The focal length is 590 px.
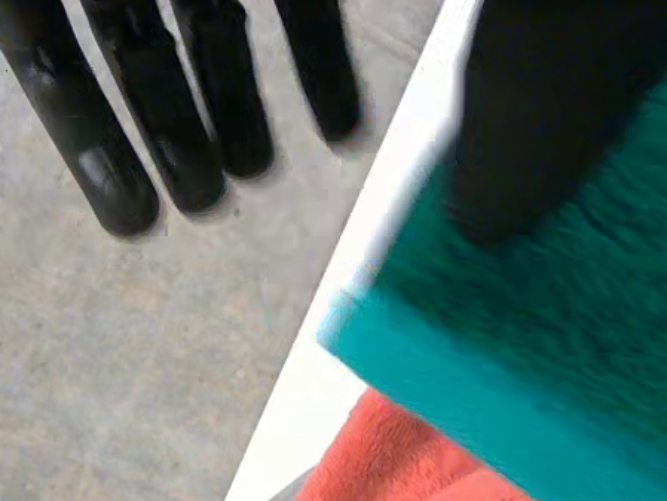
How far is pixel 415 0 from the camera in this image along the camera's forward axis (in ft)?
1.82

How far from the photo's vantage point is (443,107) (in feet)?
1.50

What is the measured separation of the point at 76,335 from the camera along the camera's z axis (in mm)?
498

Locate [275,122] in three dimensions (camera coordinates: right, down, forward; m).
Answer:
(-0.054, -0.117, 0.530)

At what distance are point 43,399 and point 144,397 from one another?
0.09 meters

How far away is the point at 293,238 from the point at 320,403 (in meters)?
0.17

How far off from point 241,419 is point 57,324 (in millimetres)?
190

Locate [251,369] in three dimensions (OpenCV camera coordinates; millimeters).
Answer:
(-78, 112, 549)

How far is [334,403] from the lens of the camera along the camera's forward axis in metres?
0.41

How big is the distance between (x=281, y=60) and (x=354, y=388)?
0.30 metres

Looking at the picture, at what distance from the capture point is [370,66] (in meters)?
0.55

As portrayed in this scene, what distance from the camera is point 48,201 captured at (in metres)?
0.48

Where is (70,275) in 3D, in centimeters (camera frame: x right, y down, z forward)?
(-22.8, 2.2, 49.1)

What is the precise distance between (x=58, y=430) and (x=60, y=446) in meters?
0.01

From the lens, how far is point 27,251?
1.570 feet

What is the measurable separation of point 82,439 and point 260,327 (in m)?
0.19

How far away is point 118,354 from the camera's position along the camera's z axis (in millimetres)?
511

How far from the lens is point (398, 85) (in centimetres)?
56.0
